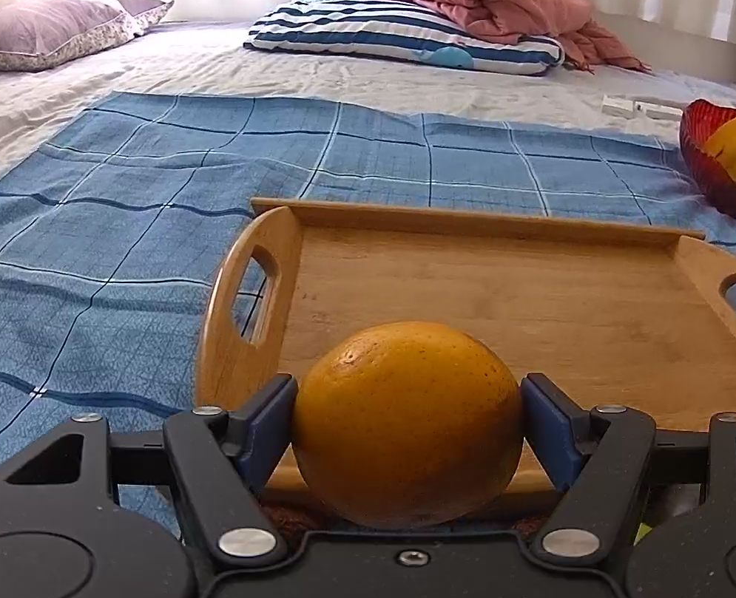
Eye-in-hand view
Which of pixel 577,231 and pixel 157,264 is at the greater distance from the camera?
pixel 577,231
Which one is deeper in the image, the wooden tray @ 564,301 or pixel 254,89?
pixel 254,89
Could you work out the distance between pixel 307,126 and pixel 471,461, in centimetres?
approx. 54.4 cm
